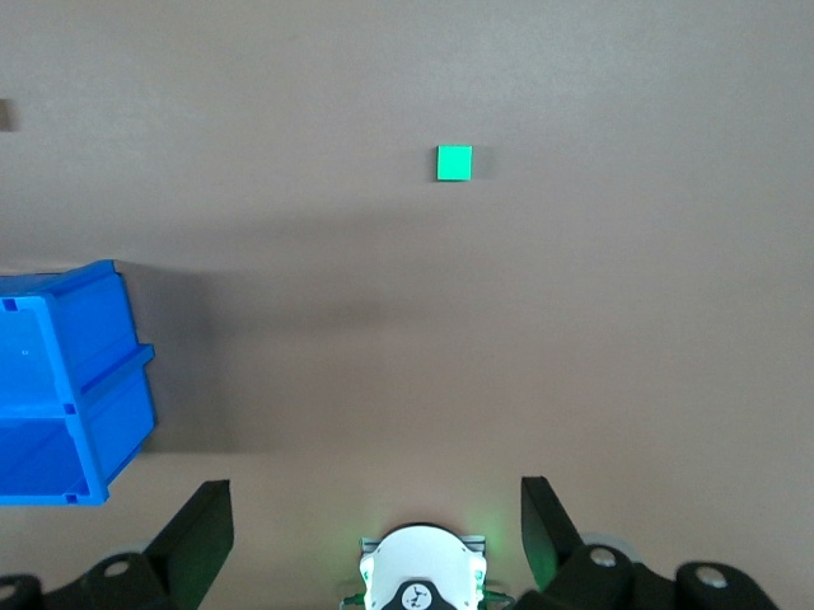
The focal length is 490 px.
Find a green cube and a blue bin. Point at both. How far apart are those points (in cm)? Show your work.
Green cube: pixel (453, 155), depth: about 51.9 cm
Blue bin: pixel (78, 418), depth: about 51.5 cm
Offset in the image plane: about 48.4 cm
Depth offset = 51.9 - 51.5 = 0.4 cm
Distance = sqrt(offset in the image plane^2 + depth offset^2) = sqrt(48.4^2 + 0.4^2) = 48.4 cm
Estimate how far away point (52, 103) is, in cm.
55.1
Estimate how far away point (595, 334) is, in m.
0.605
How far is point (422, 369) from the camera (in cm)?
63.5
